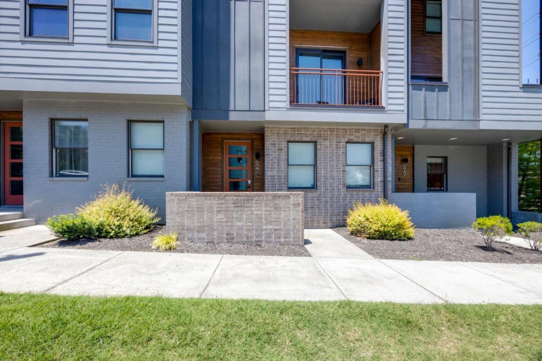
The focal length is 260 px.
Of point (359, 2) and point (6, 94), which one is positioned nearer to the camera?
point (6, 94)

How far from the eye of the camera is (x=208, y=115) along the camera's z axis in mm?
7938

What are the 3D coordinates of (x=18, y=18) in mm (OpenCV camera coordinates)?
(-6244, -4003, 6453)

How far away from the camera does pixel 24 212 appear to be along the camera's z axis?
23.6 ft

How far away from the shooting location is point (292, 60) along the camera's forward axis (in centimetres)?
982

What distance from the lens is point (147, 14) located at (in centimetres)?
681

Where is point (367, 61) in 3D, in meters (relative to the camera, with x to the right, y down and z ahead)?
(3.73, -4.60, 10.05)

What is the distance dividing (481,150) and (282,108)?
9645mm

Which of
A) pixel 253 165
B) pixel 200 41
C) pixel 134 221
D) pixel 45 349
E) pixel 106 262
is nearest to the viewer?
pixel 45 349

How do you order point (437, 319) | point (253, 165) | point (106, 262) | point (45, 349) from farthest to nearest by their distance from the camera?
point (253, 165)
point (106, 262)
point (437, 319)
point (45, 349)

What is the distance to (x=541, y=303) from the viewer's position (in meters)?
3.54

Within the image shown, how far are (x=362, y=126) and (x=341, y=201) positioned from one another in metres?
2.57

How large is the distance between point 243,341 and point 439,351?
1.94 metres

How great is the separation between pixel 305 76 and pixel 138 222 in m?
7.41

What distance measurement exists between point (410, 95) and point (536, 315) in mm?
6904

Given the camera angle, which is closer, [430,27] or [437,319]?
[437,319]

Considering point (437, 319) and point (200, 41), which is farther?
point (200, 41)

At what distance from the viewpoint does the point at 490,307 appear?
3.33m

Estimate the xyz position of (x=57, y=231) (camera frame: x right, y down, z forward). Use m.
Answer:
(-4.67, 1.12, 5.71)

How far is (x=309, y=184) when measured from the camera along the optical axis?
28.4ft

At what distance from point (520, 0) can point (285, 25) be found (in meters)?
7.92

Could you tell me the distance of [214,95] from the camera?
26.1ft

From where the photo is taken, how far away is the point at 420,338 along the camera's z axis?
9.04 ft
